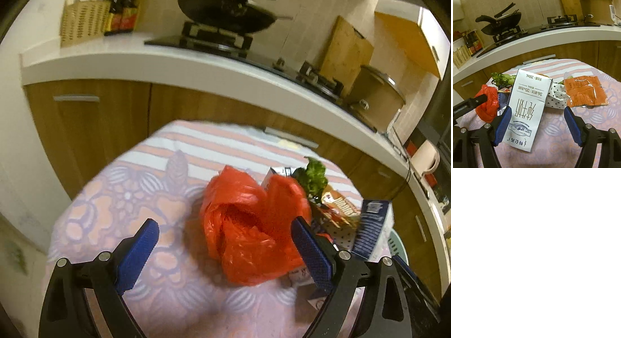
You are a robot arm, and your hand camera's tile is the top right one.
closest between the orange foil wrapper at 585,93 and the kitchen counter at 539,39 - the orange foil wrapper
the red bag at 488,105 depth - 174 millimetres
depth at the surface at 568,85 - 209 millimetres
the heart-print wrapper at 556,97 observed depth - 169 millimetres
